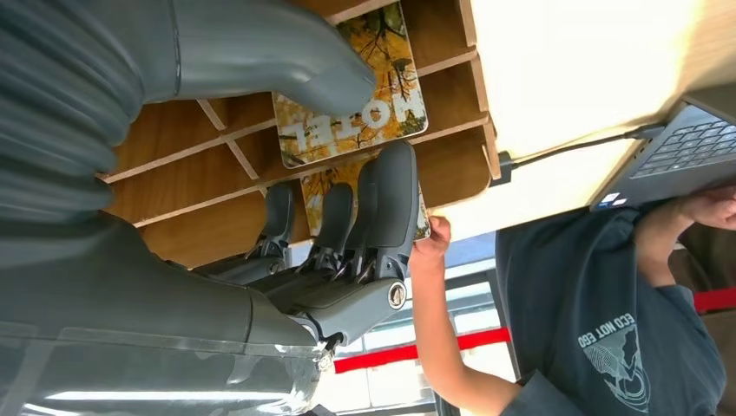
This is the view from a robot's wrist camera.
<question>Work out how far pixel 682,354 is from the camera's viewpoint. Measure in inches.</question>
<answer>23.2</answer>
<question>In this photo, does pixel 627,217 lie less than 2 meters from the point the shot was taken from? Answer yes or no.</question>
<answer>Yes.</answer>
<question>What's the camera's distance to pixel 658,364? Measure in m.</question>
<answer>0.583</answer>
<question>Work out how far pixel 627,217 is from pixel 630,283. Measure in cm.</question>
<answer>12.4</answer>
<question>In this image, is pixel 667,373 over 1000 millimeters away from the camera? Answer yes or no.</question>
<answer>No.</answer>
